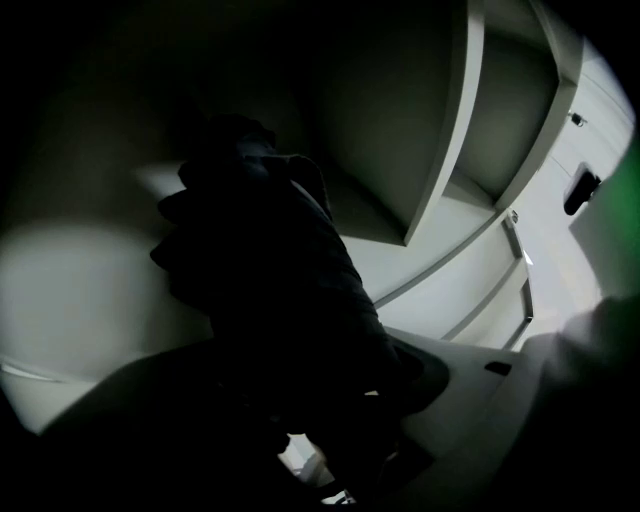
### At what distance from the camera does the spot at pixel (448, 214) appear? Use inches. Tell me briefly.
Estimated at 8.2 inches.

### Find the distance between the spot at pixel (357, 246) and the camera. Use inches. Tell me briefly.
Somewhere near 8.8 inches.

### Estimate how far the spot at pixel (448, 214) lies from the spot at pixel (357, 246) in the physical scene. Use inches. Tell me briefly.
Close to 6.8 inches.

### Can you tell if the spot at pixel (374, 253) is more than 5 inches away from the camera? Reply YES or NO.
YES.

### how far the spot at pixel (418, 322) from the spot at pixel (398, 316)
Use inches. Tell me briefly.
Around 1.2 inches, point to point.

### In this picture, how far from the camera is the spot at pixel (447, 198)? Use inches. Answer in a sentence.
It's 8.7 inches away.

### Depth comparison between the spot at pixel (398, 316) and the spot at pixel (341, 214): which is farther? Answer in a sentence.
The spot at pixel (341, 214) is further away.

